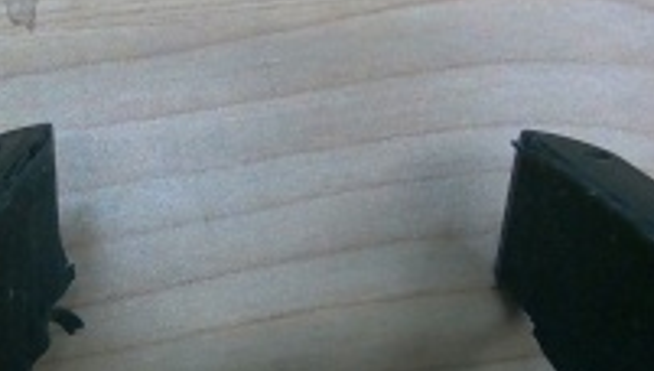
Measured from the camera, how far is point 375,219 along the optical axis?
131 mm

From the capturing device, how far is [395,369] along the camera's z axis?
123 millimetres

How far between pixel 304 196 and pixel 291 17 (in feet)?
0.125

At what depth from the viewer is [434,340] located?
0.126 meters

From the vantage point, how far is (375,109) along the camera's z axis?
0.456ft

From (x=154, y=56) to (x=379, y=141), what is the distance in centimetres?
4.6

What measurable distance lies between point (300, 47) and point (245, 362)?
0.062 metres

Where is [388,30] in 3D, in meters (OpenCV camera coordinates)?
(0.012, -0.031, 0.145)

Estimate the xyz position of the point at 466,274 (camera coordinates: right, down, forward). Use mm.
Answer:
(24, 16, 131)

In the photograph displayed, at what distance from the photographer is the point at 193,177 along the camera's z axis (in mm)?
128

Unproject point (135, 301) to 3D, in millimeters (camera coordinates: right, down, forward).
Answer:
(-33, 20, 119)

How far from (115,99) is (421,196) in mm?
60

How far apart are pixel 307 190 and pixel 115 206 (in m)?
0.035

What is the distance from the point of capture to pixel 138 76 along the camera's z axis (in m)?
0.132

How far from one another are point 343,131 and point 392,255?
2.5cm

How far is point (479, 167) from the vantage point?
0.139 meters

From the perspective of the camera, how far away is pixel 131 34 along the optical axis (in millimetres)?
135

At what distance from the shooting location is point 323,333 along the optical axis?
12.3 cm
